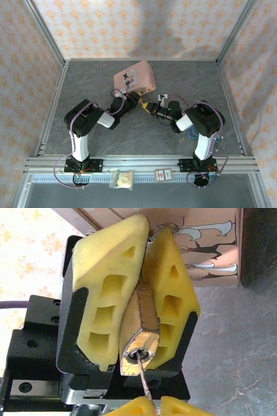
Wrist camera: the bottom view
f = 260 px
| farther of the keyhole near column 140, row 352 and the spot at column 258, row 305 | The spot at column 258, row 305 |
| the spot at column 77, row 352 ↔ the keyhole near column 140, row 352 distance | 1 in |
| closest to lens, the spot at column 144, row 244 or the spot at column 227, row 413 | The spot at column 144, row 244 |
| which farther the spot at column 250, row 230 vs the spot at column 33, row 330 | The spot at column 250, row 230 |
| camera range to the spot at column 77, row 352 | 4 in |
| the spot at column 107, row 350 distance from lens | 5 in |
